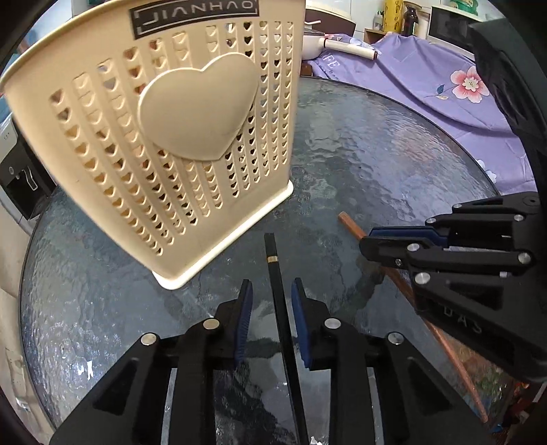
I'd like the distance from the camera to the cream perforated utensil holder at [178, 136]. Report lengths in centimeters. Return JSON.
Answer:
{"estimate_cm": 7.2}
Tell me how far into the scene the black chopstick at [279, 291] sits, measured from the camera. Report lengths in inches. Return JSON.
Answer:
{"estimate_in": 5.1}
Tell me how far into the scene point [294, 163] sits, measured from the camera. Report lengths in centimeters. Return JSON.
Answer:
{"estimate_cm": 20.5}
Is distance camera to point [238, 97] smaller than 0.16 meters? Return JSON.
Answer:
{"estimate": true}
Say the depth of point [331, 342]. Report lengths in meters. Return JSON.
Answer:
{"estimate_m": 0.069}
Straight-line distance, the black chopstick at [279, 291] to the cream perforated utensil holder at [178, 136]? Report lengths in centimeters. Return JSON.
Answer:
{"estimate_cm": 10.4}
